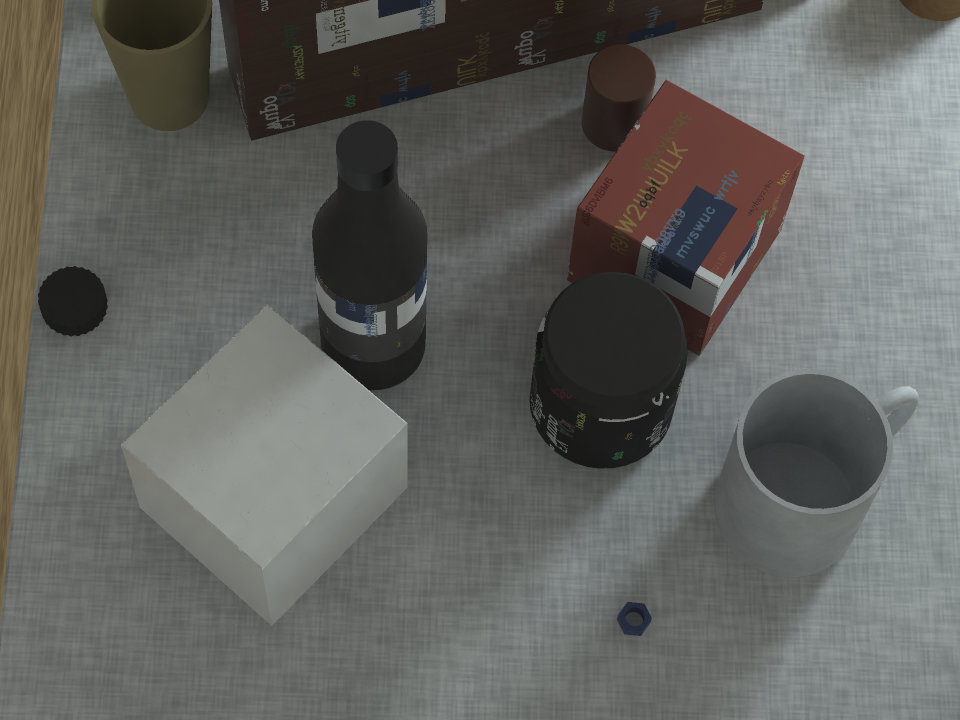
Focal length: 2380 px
- how far is it the cup @ [165, 73] to the box @ [687, 207]
A rough figure will do.
- 1 ft
- Measure the cap @ [72, 301] to the point at [395, 156], straight line. A rough figure will do.
- 1 ft
- I wonder if the cup @ [165, 73] is further away from the camera than the point at [395, 156].
- Yep
- Tell me the distance from the viewpoint to the box @ [687, 207]. A rough figure will do.
- 4 ft
- Where along the depth axis is the cap @ [72, 301], counting from the camera? A rough figure will do.
- 4 ft
